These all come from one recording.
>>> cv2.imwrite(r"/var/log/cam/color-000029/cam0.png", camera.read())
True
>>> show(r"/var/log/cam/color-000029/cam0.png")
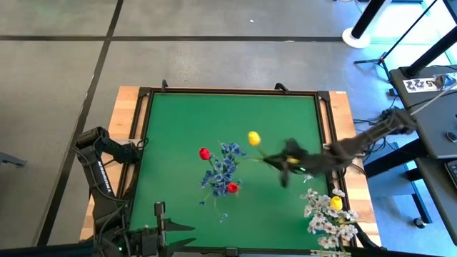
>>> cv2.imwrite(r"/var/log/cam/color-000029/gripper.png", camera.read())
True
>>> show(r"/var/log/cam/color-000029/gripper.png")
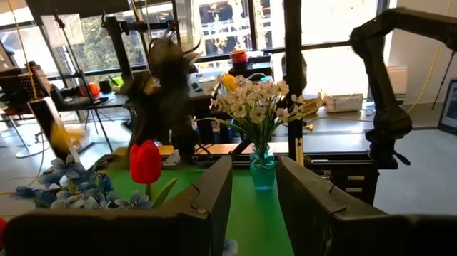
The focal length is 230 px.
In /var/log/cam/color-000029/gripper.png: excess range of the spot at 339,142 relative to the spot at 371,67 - 2.041 meters
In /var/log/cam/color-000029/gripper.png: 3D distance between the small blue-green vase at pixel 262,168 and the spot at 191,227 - 0.594 meters
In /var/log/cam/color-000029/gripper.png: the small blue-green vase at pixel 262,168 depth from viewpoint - 0.629 meters
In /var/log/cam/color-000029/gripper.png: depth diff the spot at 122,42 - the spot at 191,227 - 1.079 meters
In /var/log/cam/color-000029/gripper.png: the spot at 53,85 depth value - 2.363 meters
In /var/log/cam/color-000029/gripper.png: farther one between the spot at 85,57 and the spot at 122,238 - The spot at 85,57
